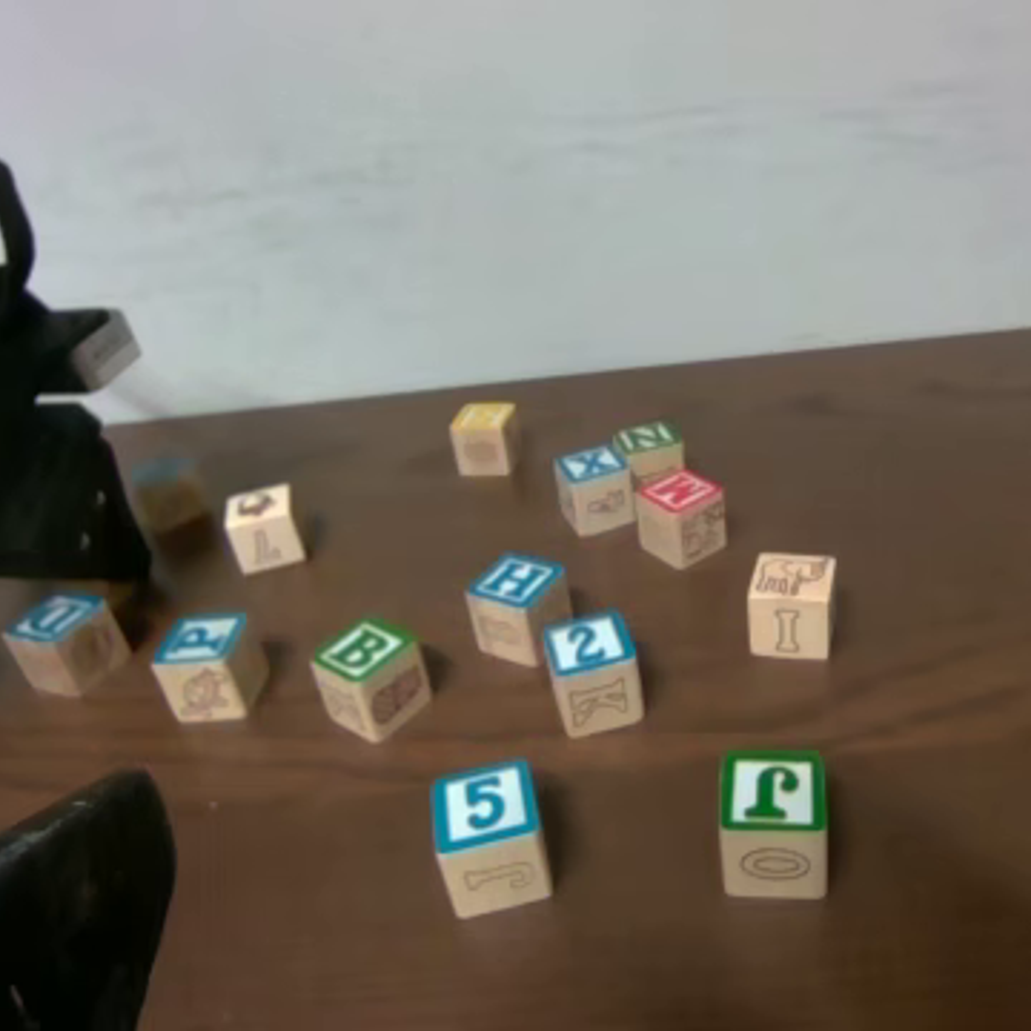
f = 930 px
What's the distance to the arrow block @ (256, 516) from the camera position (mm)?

442

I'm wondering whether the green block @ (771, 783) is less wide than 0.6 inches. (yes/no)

No.

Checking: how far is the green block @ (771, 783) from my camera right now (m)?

0.272

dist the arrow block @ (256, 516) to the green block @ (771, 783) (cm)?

28.8

